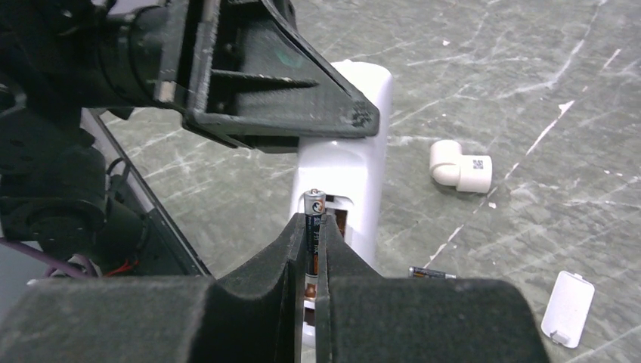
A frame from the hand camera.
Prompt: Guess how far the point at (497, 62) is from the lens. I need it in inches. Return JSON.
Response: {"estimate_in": 17.0}

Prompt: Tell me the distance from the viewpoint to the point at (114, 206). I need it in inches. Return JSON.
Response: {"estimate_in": 13.0}

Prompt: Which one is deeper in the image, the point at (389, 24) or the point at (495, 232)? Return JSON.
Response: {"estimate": "point at (389, 24)"}

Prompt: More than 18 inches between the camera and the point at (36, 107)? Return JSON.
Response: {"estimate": false}

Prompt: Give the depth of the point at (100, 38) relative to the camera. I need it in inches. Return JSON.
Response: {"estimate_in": 7.1}

